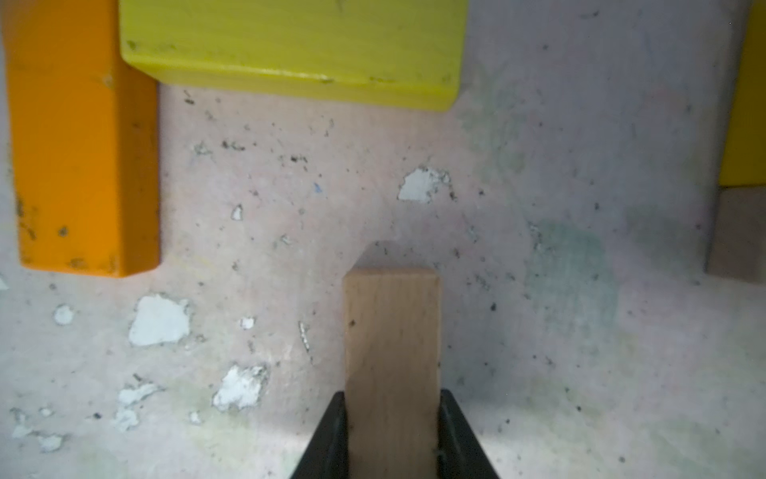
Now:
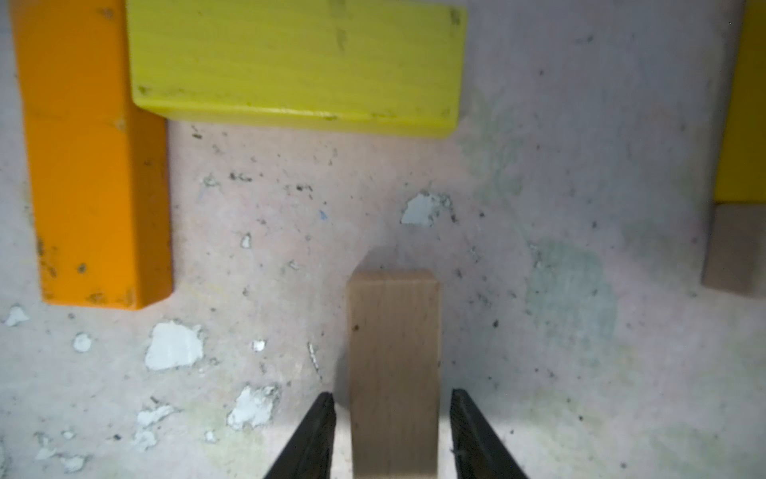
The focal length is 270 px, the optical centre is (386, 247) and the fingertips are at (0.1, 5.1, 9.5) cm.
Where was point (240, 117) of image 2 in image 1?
[234, 80]
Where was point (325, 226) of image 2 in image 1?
[319, 199]
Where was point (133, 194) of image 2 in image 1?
[120, 154]
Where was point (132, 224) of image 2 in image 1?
[118, 186]
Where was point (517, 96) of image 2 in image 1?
[520, 70]
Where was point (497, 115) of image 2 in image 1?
[499, 89]
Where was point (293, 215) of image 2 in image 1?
[286, 187]
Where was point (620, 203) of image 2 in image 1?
[623, 185]
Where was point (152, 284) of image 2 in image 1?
[137, 252]
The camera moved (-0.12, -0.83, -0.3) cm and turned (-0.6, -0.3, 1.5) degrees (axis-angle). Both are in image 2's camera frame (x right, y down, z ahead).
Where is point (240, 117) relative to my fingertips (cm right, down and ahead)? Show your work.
Same point in image 1: (234, 80)
Lens distortion: small
Corrected for the turn = (234, 80) rotated by (0.6, 0.3, -1.5) degrees = (231, 81)
Parallax in y = 81 - 117 = -36 px
Pixels from centre = 81 - 247 = -166 px
Depth = (focal length * move down - pixels from centre * move ahead) / parallax = (270 * (-0.83) - (-166) * (-0.3)) / (-36) = (-224.1 - 49.8) / (-36) = -273.9 / (-36) = 7.6 cm
Right of the camera: about -4.1 cm
Down from the camera: about -3.4 cm
From the fingertips = (right, down, depth) - fingertips = (-4.1, -3.4, 7.6) - (0.1, 5.1, 9.5) = (-4.2, -8.5, -1.9) cm
If I closed now, would that point be between the fingertips? no
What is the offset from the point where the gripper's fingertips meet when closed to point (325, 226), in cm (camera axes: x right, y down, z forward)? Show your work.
Same point in image 1: (319, 199)
Lens distortion: small
Corrected for the turn = (319, 199) rotated by (0.6, 0.3, -1.5) degrees = (319, 198)
Parallax in y = 198 - 226 = -28 px
Pixels from centre = 198 - 247 = -49 px
Depth = (focal length * move down - pixels from centre * move ahead) / parallax = (270 * (-0.83) - (-49) * (-0.3)) / (-28) = (-224.1 - 14.7) / (-28) = -238.8 / (-28) = 8.5 cm
Right of the camera = (x - centre x) * depth / focal length = (325 - 386) * 8.5 / 270 = -1.9 cm
Down from the camera = (y - centre y) * depth / focal length = (226 - 247) * 8.5 / 270 = -0.7 cm
From the fingertips = (right, down, depth) - fingertips = (-1.9, -0.7, 8.5) - (0.1, 5.1, 9.5) = (-2.0, -5.8, -1.0) cm
If I closed now, would that point be between the fingertips? no
